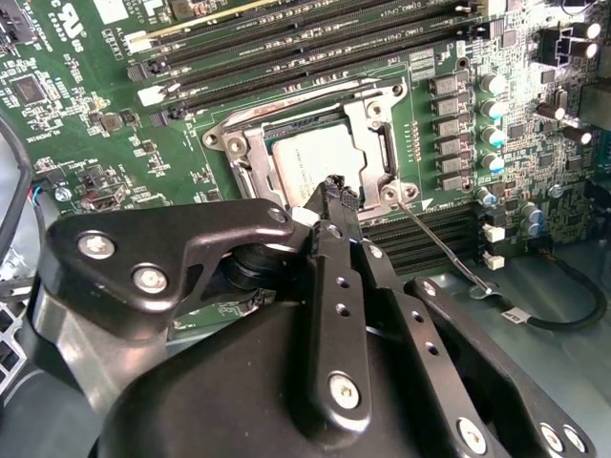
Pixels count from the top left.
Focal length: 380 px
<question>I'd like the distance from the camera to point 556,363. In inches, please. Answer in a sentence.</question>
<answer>Point 556,363 appears at a camera distance of 7.0 in.</answer>
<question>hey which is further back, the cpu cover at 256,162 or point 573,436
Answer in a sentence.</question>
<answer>Seen from the camera, of the cpu cover at 256,162 and point 573,436 the further one is the cpu cover at 256,162.</answer>
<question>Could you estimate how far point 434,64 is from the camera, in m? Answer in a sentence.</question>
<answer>Point 434,64 sits 0.175 m from the camera.</answer>
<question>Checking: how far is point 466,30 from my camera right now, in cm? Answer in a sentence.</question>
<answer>From where the picture was taken, point 466,30 is about 16.5 cm away.</answer>
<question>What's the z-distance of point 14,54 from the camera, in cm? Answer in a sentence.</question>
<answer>The distance between the lens and point 14,54 is 16.6 cm.</answer>
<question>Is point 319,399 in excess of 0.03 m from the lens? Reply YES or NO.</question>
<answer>YES</answer>
